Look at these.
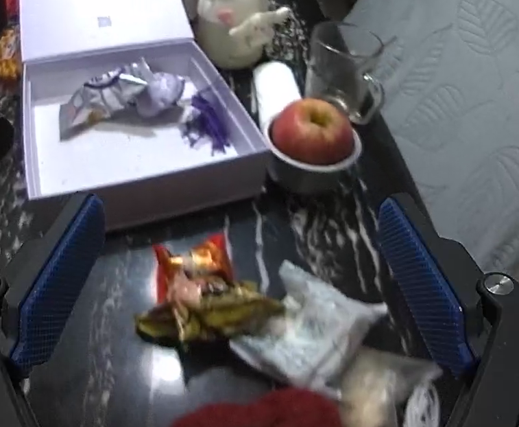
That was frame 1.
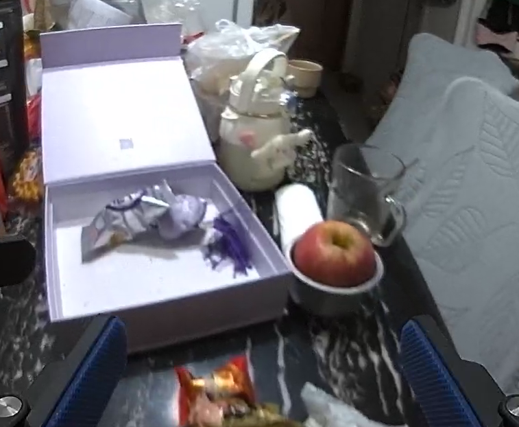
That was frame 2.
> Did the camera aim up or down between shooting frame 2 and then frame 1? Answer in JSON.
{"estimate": "down"}
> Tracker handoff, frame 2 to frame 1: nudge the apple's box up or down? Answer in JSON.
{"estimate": "up"}
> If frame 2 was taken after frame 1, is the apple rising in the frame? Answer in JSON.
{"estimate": "no"}
